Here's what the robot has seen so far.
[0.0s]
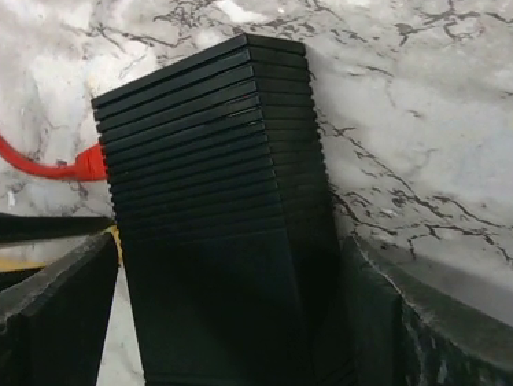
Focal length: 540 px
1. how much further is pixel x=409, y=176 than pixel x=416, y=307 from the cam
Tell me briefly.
4.9 centimeters.
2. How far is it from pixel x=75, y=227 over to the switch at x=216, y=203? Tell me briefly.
7.1 centimeters
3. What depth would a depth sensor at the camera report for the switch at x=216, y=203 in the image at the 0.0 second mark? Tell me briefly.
Depth: 14.4 centimeters.
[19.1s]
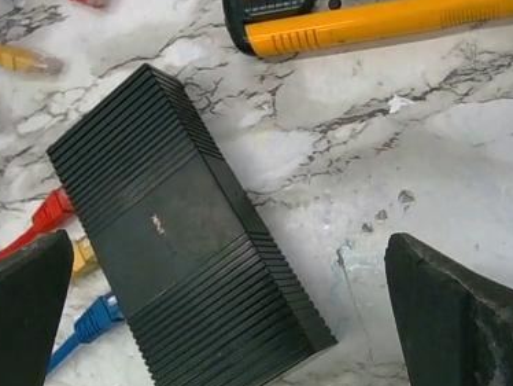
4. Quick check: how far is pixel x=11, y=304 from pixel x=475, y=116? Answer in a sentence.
It's about 17.0 centimeters.
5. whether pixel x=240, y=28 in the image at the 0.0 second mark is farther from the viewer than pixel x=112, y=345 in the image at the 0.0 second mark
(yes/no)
No
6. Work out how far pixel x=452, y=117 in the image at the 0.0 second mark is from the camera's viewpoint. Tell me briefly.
Roughly 13.4 centimeters.
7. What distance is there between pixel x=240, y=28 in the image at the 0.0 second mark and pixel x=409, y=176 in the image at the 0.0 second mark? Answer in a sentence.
It comes to 7.1 centimeters.
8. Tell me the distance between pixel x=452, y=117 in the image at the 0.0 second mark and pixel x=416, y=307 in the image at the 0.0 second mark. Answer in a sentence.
I get 6.0 centimeters.
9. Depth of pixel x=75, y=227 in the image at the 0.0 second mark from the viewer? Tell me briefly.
About 19.0 centimeters.
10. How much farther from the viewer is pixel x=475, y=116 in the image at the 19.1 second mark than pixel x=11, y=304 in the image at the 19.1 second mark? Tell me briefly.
Around 9.0 centimeters deeper.
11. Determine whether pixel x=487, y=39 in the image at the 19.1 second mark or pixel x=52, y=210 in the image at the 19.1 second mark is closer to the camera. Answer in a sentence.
Pixel x=487, y=39 in the image at the 19.1 second mark is nearer.
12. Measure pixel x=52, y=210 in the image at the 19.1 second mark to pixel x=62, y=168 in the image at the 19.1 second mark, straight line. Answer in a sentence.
They're about 2.6 centimeters apart.
